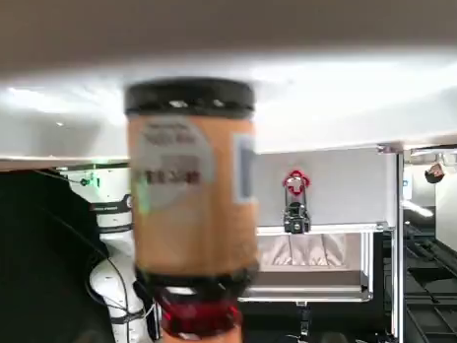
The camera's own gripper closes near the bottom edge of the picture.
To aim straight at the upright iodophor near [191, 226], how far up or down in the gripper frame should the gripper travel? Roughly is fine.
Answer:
5 centimeters up
